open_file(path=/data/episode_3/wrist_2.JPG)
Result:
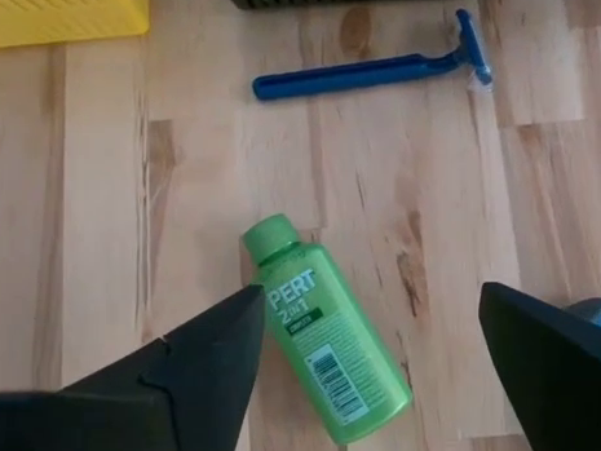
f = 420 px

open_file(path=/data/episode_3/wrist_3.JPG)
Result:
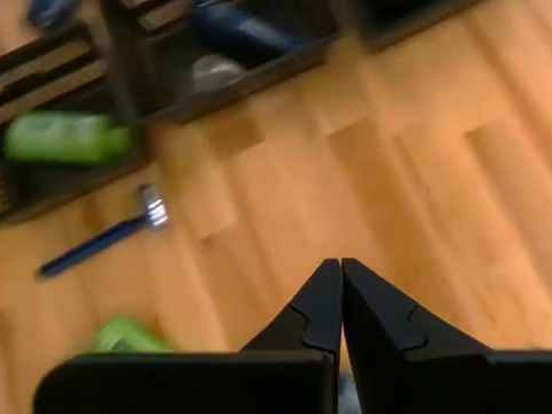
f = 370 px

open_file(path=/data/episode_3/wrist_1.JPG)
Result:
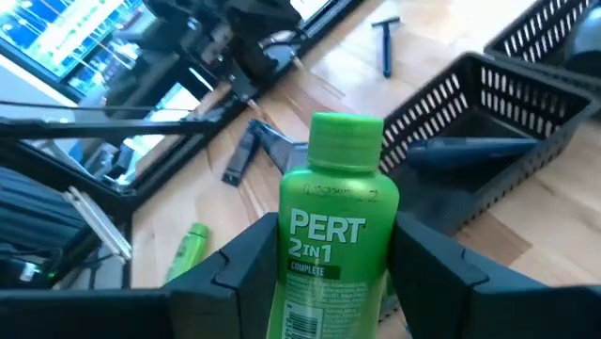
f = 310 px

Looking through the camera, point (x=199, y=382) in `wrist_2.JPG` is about 6.9 cm away.
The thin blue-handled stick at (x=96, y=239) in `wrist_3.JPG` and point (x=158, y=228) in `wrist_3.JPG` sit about 4.8 cm from each other.
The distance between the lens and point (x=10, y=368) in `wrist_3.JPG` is 30.9 cm.
